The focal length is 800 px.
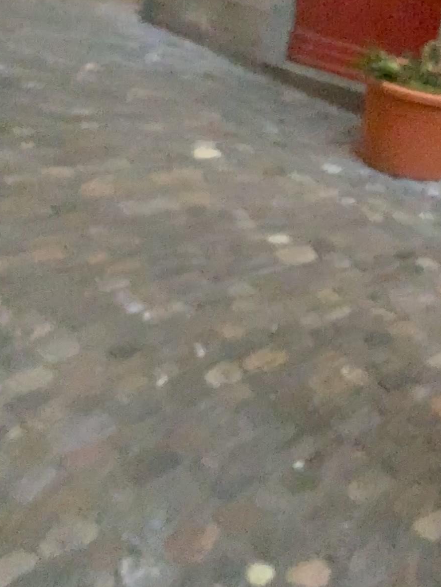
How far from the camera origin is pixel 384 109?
10.8 feet

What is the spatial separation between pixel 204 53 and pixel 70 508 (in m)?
3.68

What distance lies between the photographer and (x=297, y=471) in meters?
1.69

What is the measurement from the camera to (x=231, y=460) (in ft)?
5.57

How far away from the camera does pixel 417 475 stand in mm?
1734

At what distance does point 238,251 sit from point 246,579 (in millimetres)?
1319

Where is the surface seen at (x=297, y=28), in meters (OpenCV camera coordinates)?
(0.43, -1.46, 4.46)

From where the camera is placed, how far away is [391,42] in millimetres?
4002

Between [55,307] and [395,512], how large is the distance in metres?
1.03

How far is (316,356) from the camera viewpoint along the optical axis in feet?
6.86

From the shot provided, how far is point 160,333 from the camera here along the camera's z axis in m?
2.09

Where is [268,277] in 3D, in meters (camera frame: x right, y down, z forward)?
(0.15, -0.05, 2.44)

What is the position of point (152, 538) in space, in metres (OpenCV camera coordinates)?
(-0.13, 0.46, 1.48)

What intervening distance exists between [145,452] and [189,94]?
8.74ft

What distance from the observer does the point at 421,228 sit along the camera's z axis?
2.93 m

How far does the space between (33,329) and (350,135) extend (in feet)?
7.09

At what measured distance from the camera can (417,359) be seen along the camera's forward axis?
7.01ft
